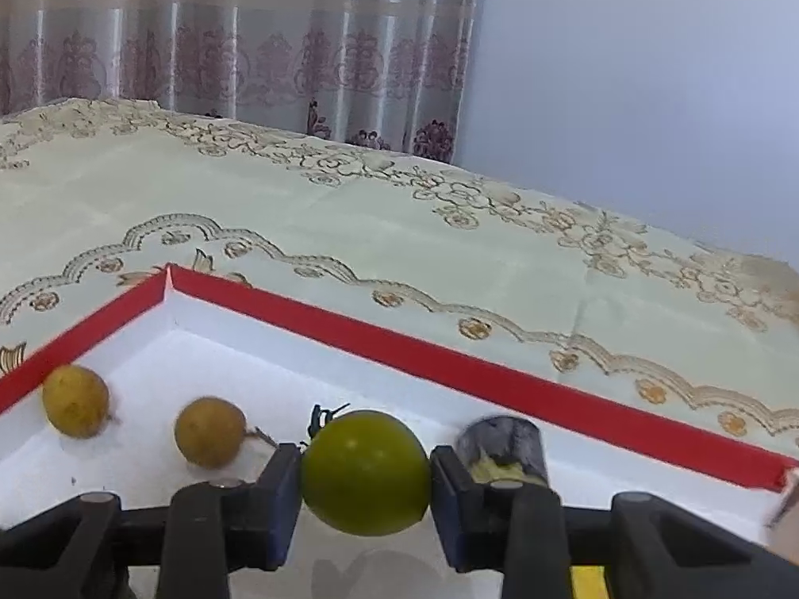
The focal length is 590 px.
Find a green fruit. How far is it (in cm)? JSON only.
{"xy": [366, 474], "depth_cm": 13.1}
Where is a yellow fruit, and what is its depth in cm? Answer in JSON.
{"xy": [75, 396], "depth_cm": 20.9}
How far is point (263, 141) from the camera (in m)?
0.567
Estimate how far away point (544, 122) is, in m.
1.138
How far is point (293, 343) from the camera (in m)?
0.269
